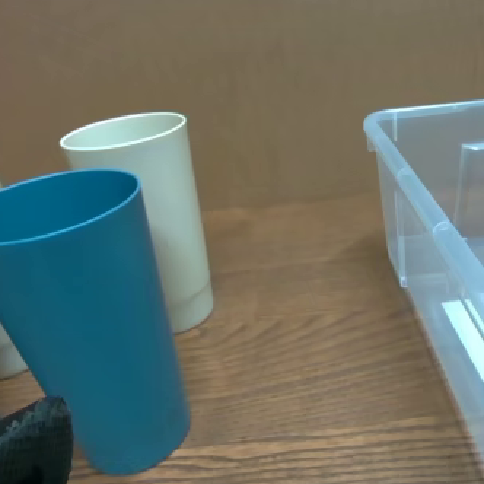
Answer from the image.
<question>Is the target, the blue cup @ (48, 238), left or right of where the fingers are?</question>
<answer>Left.</answer>
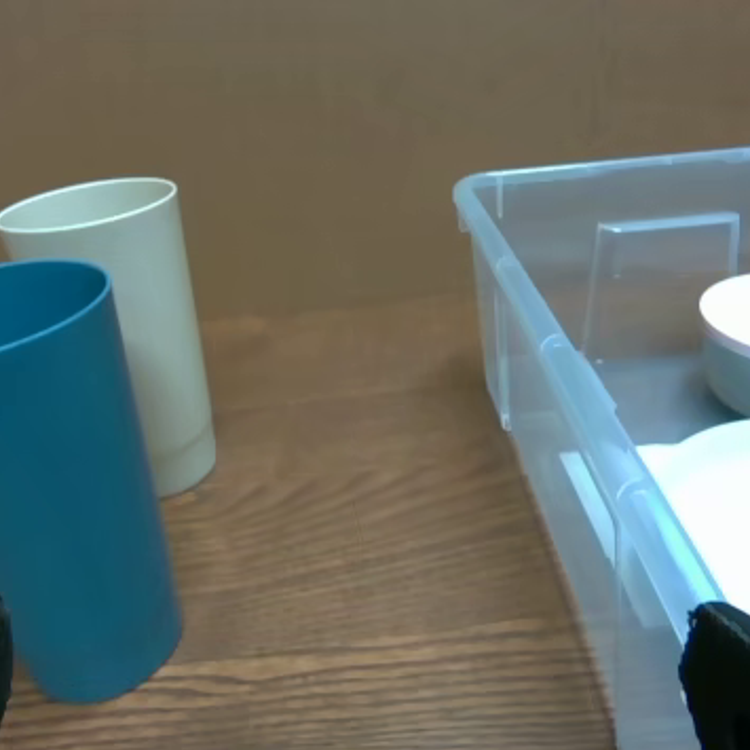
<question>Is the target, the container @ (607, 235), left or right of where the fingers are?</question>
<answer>Right.</answer>
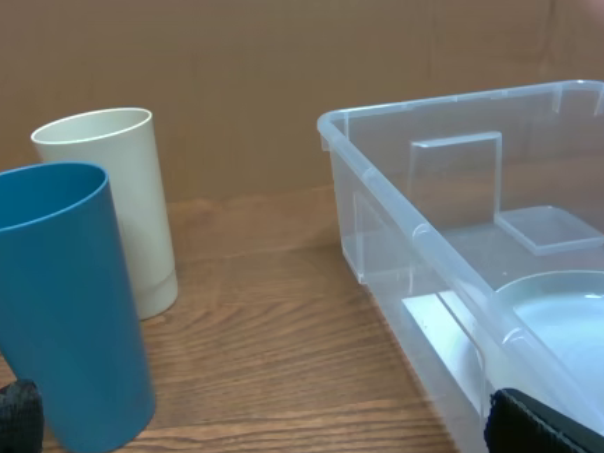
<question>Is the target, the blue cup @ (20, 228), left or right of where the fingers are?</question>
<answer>Left.</answer>
